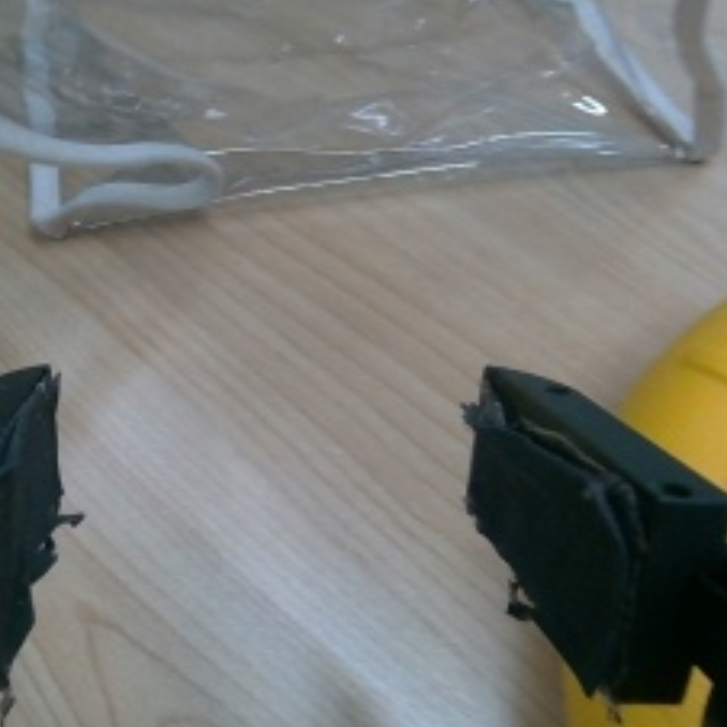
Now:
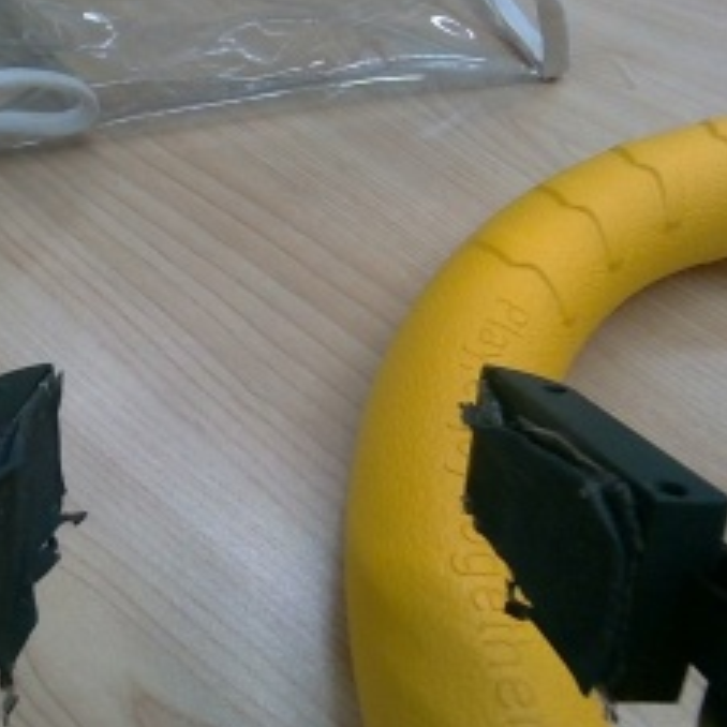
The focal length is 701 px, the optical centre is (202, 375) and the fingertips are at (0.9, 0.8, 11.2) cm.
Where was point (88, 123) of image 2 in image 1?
[208, 198]
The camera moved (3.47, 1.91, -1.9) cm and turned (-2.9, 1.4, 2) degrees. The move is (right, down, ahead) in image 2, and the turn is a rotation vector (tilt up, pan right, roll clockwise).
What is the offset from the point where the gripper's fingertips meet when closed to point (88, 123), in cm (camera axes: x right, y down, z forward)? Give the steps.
Same point in image 1: (208, 198)
Lens distortion: small
Without the rotation = (208, 198) rotated by (2.9, -1.4, -2) degrees = (184, 160)
Disparity in x = 184 - 88 = 96 px
Pixels from centre = 184 - 202 = -18 px
Depth = (focal length × move right - pixels from centre × move ahead) / disparity = (701 × 3.47 - (-18) × (-1.9)) / 96 = (2432.47 - 34.2) / 96 = 2398.27 / 96 = 25.0 cm
Right of the camera = (x - centre x) × depth / focal length = (88 - 202) × 25.0 / 701 = -4.1 cm
Down from the camera = (y - centre y) × depth / focal length = (123 - 375) × 25.0 / 701 = -9.0 cm
Offset = (right, down, depth) - fingertips = (-4.1, -9.0, 25.0) - (0.9, 0.8, 11.2) = (-5.0, -9.8, 13.8) cm
Would closing now pinch that exact spot? no
